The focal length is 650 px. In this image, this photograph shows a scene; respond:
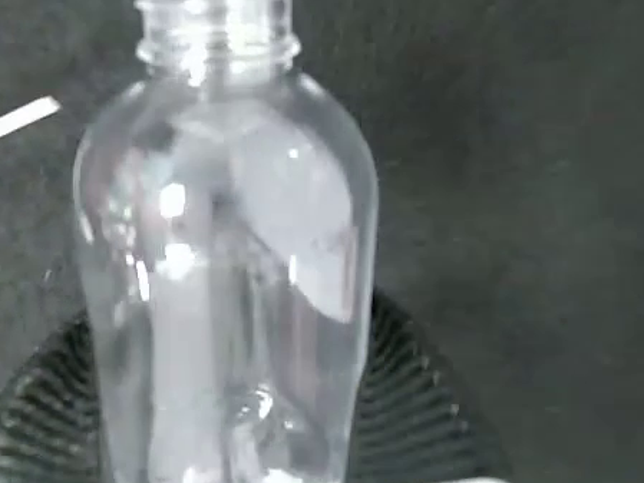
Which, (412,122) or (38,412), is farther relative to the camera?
(412,122)

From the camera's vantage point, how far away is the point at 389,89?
140 mm

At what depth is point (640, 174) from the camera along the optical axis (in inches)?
5.90

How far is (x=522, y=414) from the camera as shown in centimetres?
17.6

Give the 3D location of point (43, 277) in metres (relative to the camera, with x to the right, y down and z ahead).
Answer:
(-0.068, 0.009, 0.154)

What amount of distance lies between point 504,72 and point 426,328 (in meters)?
0.06

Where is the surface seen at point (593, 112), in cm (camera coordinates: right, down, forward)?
(5.7, -2.7, 14.4)

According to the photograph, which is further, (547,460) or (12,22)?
(547,460)

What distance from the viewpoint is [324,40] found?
0.442 feet

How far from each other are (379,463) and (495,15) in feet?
0.30

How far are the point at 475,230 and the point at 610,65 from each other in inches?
1.72

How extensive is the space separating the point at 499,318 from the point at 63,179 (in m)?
0.11

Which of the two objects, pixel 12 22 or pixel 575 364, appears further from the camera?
pixel 575 364

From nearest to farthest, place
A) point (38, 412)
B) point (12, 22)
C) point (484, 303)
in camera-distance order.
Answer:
point (38, 412) → point (12, 22) → point (484, 303)

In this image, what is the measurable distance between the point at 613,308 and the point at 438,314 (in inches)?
1.62

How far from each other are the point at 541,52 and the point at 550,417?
0.09 m

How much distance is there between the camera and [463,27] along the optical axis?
0.443 feet

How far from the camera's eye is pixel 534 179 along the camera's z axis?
15.0 centimetres

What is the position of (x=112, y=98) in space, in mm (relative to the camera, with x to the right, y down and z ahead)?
(-45, -31, 137)

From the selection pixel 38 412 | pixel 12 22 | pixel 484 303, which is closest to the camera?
pixel 38 412

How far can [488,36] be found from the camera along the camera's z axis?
13.6 cm

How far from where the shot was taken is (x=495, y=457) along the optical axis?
9.2cm

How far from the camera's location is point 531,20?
0.443ft
